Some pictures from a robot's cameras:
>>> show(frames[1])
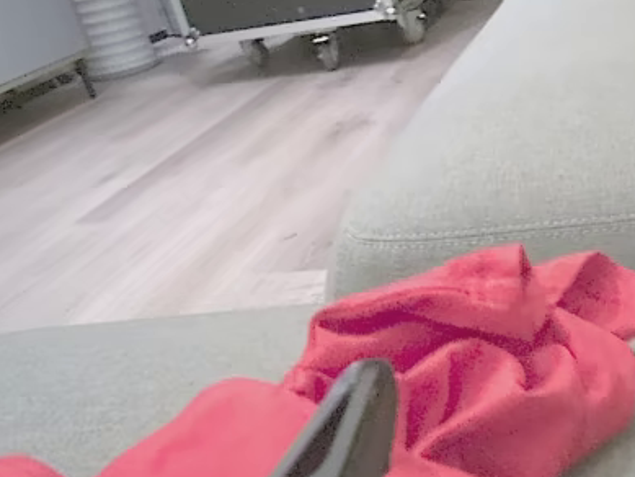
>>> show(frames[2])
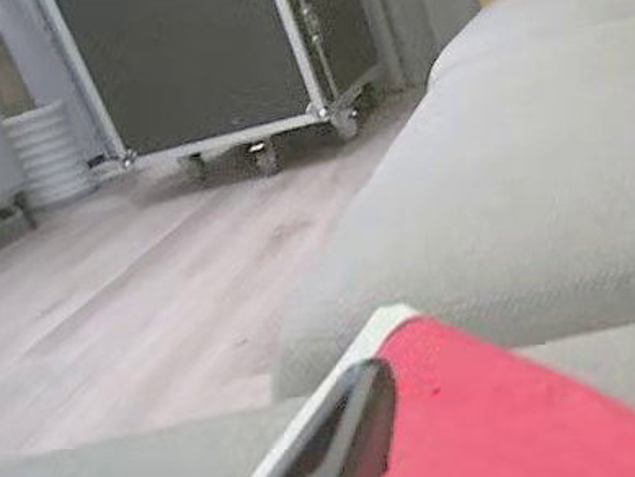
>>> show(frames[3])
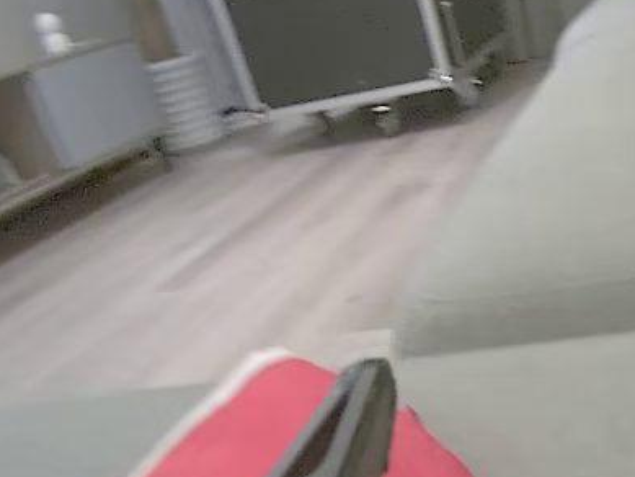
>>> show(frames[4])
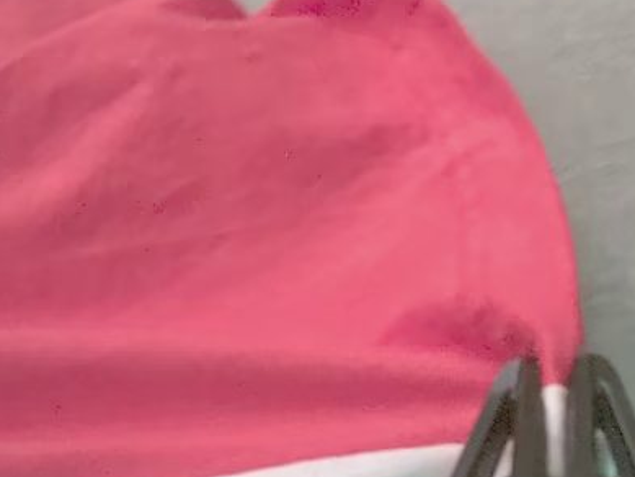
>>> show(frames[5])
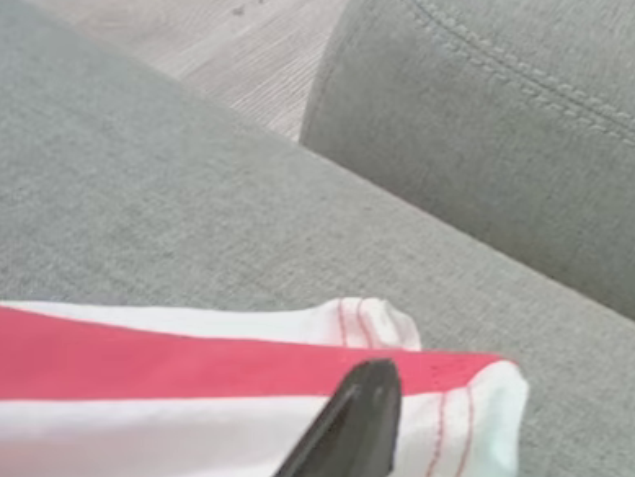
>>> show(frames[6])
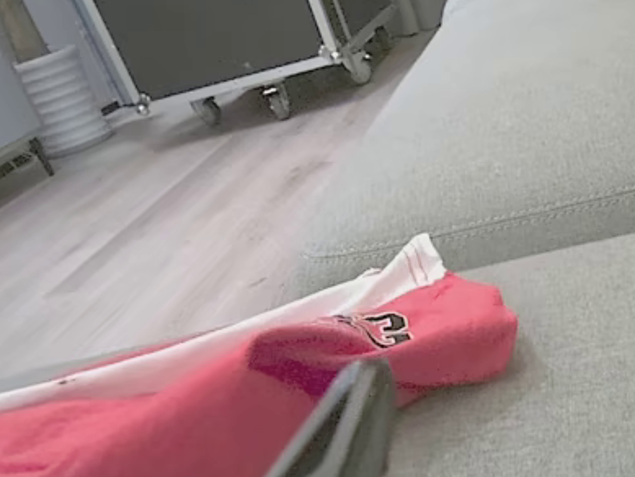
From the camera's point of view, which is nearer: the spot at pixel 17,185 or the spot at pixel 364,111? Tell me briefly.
The spot at pixel 364,111 is in front.
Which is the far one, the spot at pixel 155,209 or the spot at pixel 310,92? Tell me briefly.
Probably the spot at pixel 310,92.
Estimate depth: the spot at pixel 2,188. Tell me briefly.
It's 10.8 feet away.
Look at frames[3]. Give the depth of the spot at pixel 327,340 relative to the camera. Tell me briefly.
Somewhere near 4.7 feet.
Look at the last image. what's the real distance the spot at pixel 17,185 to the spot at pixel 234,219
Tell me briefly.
Estimated: 5.1 feet.
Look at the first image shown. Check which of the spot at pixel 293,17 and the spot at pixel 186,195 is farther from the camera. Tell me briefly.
I think the spot at pixel 293,17.
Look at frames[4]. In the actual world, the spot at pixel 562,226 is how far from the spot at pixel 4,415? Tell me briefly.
Straight line: 0.3 feet.
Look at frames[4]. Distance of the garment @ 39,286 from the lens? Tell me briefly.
0.5 feet or so.
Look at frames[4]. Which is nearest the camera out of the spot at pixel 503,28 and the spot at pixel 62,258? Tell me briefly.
It looks like the spot at pixel 62,258 is nearer.
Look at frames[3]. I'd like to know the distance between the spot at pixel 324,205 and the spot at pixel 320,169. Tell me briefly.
That's roughly 1.3 feet.
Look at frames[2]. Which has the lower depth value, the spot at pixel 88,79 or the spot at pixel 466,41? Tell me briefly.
The closer one is the spot at pixel 466,41.
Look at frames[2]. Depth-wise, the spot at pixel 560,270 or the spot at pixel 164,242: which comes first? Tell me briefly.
The spot at pixel 560,270 is closer.
